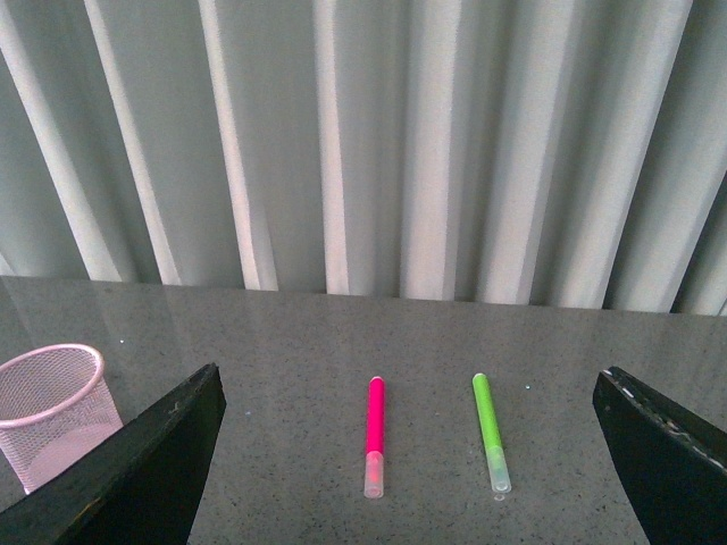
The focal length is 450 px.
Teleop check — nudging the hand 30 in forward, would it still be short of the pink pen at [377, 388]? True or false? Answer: false
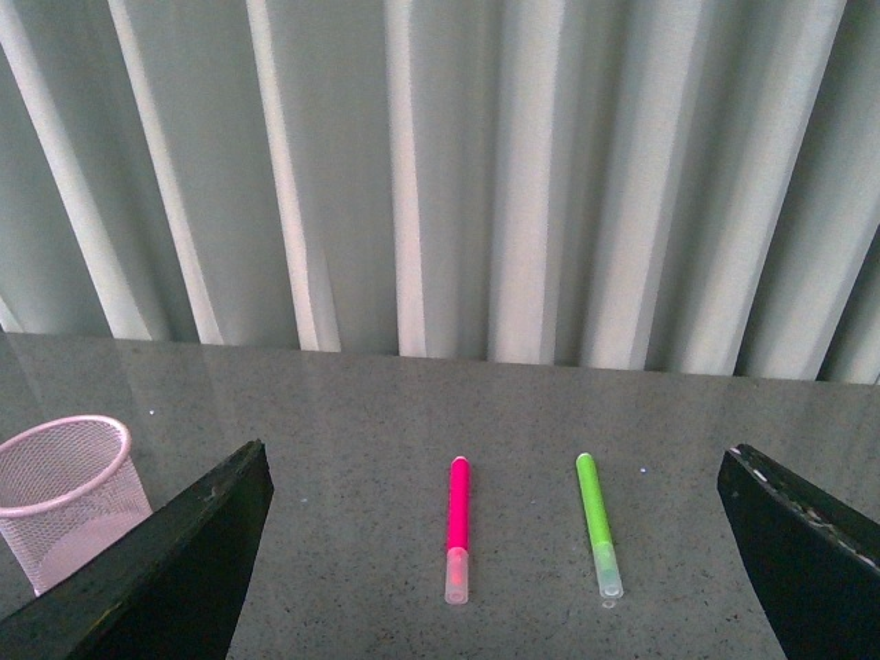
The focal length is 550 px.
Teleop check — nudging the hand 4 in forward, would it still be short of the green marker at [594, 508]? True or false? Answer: true
